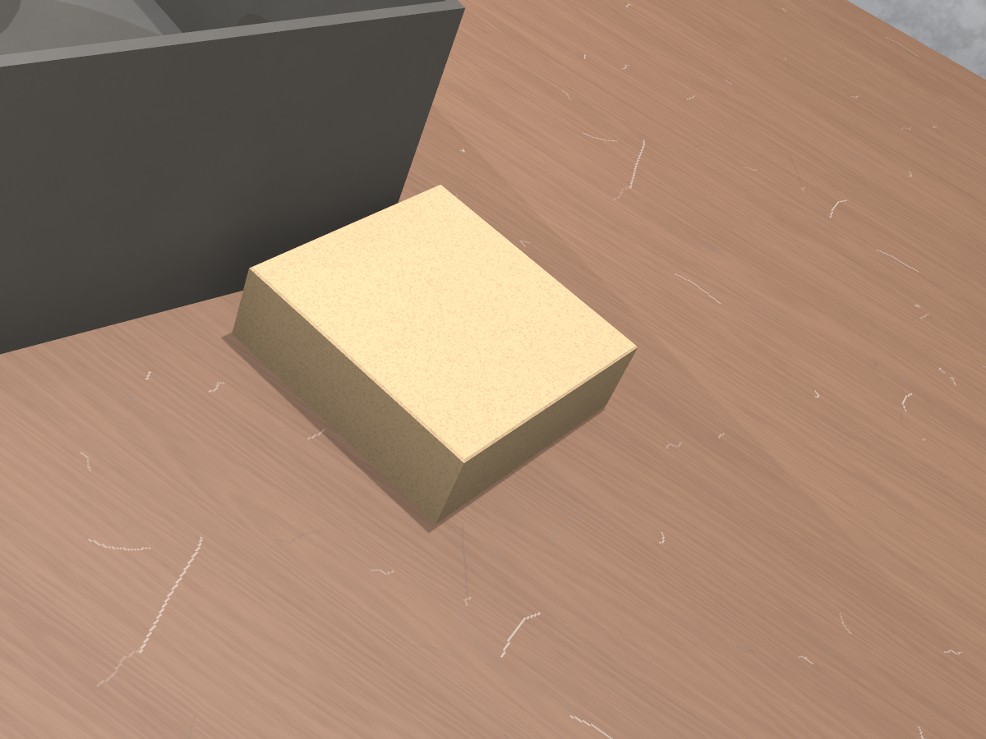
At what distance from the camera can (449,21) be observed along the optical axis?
48.8cm

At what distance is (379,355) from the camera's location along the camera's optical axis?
0.473 m

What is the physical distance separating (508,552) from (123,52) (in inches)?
8.22

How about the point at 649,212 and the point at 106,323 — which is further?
the point at 649,212

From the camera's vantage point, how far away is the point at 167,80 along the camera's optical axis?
424 millimetres

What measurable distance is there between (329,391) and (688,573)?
0.480ft

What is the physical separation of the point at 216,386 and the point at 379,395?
64mm

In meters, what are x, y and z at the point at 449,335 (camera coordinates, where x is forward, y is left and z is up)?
(0.492, 0.016, 0.012)

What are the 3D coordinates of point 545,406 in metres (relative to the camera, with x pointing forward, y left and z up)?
(0.482, -0.019, -0.013)

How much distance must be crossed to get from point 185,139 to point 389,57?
0.267ft

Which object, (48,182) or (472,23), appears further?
(472,23)

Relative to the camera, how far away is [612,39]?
76.4cm

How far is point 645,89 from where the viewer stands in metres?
0.736

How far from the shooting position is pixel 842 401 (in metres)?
0.597

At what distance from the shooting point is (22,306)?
17.94 inches

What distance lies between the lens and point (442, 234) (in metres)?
0.532

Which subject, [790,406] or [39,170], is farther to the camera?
[790,406]

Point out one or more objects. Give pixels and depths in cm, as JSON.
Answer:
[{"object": "box", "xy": [431, 346], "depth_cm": 48.4}]
